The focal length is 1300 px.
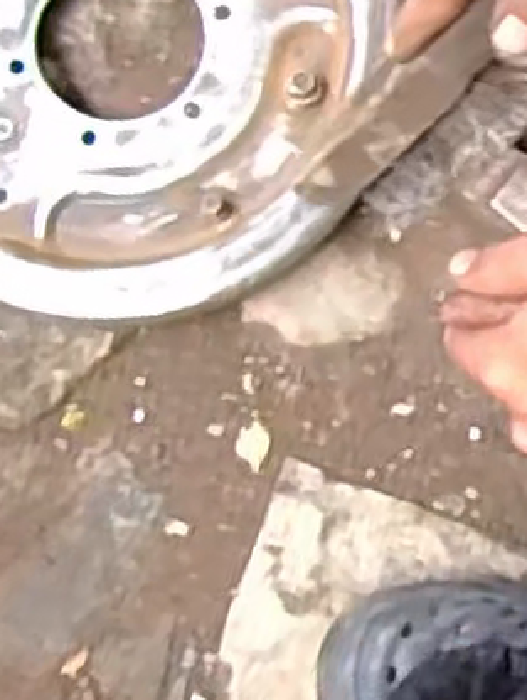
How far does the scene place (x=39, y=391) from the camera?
2.287 feet

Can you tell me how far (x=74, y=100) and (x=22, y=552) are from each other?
0.793 feet

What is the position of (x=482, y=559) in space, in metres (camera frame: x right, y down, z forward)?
(0.111, 0.105, 0.669)

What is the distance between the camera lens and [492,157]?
1.514 ft

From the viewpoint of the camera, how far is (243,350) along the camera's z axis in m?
0.702

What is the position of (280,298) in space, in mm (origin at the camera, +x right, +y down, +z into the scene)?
(9, -28, 697)

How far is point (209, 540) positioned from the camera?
0.690 m

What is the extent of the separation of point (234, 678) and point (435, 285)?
0.728ft

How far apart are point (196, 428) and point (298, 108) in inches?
6.94

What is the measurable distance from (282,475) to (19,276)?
0.169 m

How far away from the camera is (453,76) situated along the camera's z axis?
0.436 metres

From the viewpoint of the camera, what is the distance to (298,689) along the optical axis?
66.9 centimetres

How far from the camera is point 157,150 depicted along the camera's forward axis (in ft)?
2.254

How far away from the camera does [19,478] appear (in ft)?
2.293

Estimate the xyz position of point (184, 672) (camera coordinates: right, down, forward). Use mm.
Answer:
(-37, 157, 680)

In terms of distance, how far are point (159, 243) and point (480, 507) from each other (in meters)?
0.215

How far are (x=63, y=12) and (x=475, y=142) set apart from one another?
0.343 meters

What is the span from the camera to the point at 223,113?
688 mm
